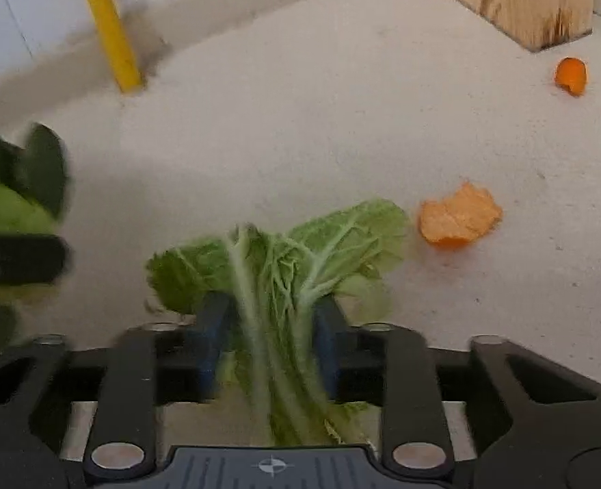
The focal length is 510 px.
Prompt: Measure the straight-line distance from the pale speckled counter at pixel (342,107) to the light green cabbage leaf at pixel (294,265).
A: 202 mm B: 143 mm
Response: A: 202 mm

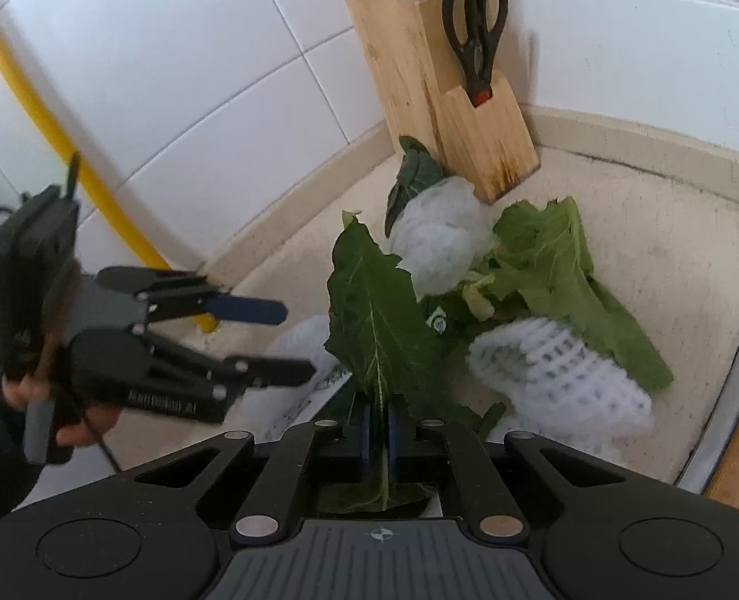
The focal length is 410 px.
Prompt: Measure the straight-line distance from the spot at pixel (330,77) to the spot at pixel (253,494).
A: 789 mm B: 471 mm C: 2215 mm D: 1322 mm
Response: B: 471 mm

